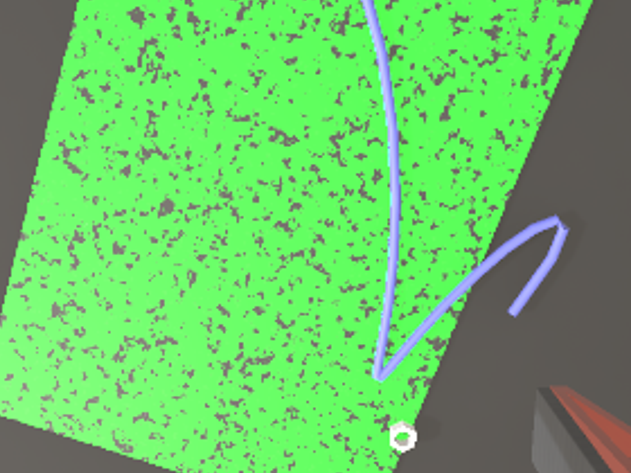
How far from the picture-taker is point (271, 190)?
35.7cm

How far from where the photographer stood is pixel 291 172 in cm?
35.5

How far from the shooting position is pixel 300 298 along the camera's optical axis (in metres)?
0.37

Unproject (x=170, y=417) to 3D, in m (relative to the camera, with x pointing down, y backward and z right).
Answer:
(0.096, -0.384, -0.077)

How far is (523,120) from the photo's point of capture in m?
0.35

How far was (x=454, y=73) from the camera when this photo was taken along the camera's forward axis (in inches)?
13.53

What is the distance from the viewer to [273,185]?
0.36 metres

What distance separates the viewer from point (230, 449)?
387 millimetres

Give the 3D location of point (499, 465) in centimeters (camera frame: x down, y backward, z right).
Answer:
(12.3, -38.8, 9.9)

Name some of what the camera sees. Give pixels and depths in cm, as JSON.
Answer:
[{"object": "nut", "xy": [402, 429], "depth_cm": 37.4}]

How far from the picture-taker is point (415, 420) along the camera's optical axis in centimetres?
38.3
